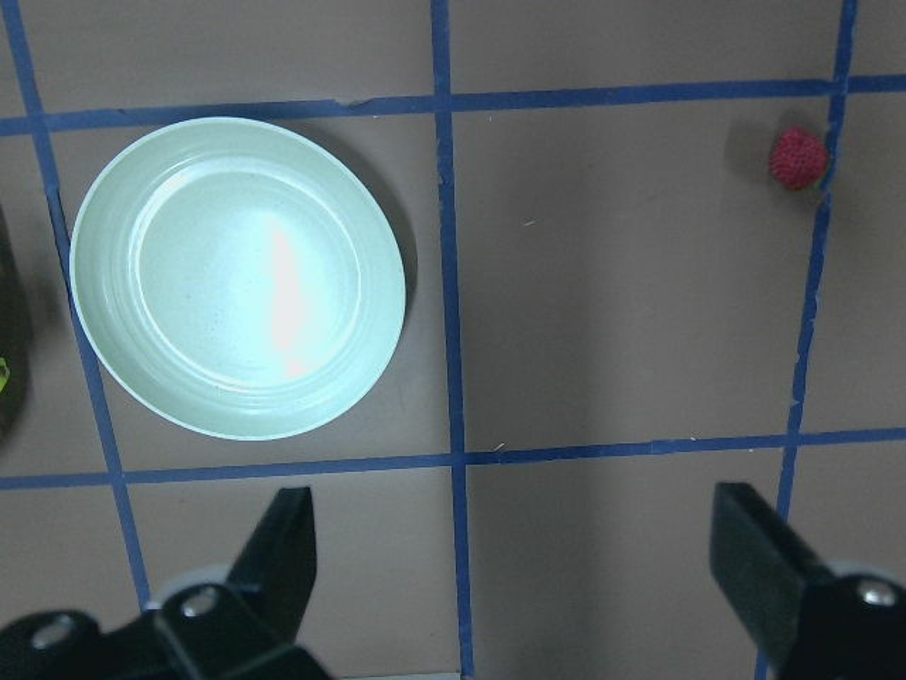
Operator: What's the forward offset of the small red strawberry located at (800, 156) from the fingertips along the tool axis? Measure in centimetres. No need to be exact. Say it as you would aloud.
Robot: Twenty-five centimetres.
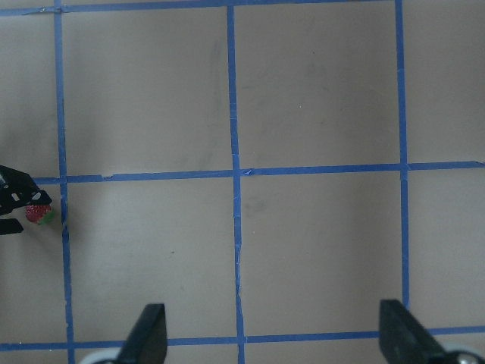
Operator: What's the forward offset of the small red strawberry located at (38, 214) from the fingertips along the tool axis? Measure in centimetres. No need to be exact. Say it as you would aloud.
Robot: Thirty-one centimetres.
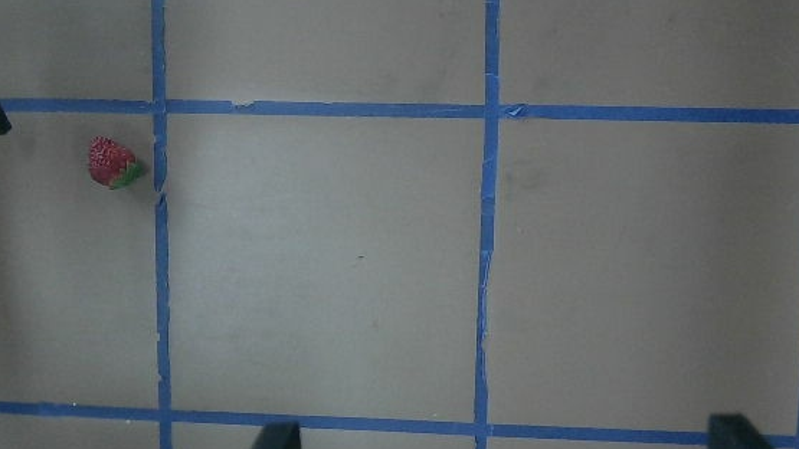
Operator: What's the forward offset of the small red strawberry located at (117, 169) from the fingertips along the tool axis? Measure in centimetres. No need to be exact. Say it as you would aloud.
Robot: Thirty-two centimetres.
